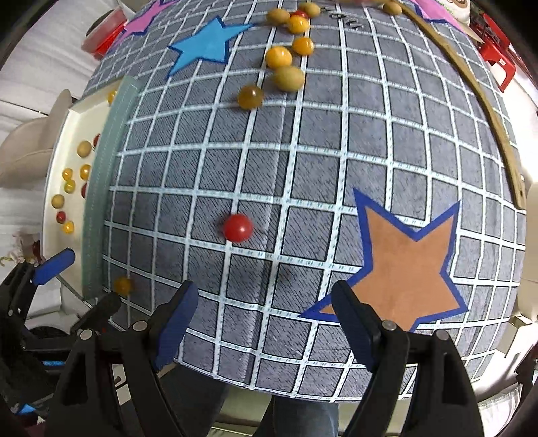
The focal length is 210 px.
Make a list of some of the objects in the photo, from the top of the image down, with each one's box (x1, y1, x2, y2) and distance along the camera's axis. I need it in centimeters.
1. yellow cherry tomato: [265, 46, 293, 69], 13.5 cm
2. orange star: [301, 190, 467, 330], 13.2 cm
3. red cherry tomato: [223, 214, 253, 243], 14.5 cm

